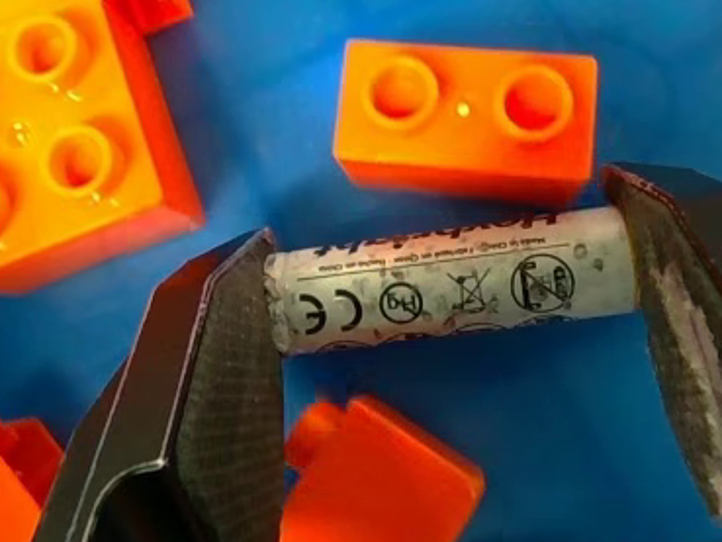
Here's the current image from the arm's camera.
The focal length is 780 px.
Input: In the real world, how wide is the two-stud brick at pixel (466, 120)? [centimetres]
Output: 1.9
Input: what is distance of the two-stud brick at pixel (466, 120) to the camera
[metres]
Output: 0.095
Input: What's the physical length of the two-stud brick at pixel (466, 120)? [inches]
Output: 1.3
